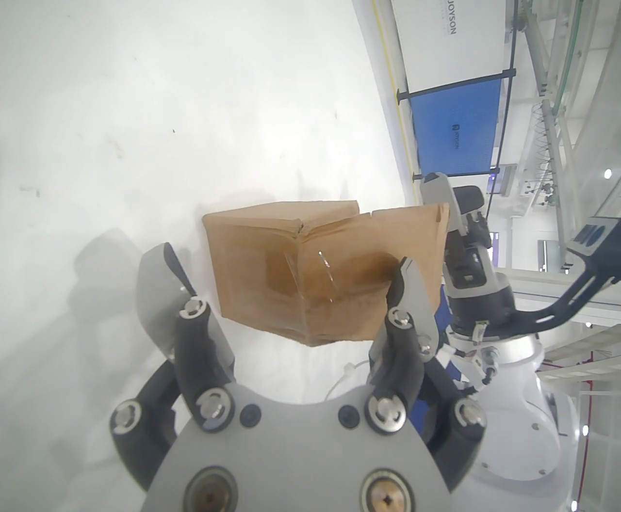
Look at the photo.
Q: Which is nearest the camera out of the spot at pixel (454, 257) and the spot at pixel (209, 127)?
A: the spot at pixel (209, 127)
Q: What's the depth of the spot at pixel (200, 231) in this frame, in cm?
A: 15.9 centimetres
Q: Kindly provide the distance between the spot at pixel (122, 228) and the spot at pixel (454, 257). (Unit: cm)
A: 23.5 centimetres
Q: Does the camera see the spot at pixel (337, 129) from a shorter distance than the spot at pixel (296, 55)?
A: no
Q: In this picture, how far from the camera is the spot at pixel (122, 228), in cm?
A: 12.0 centimetres
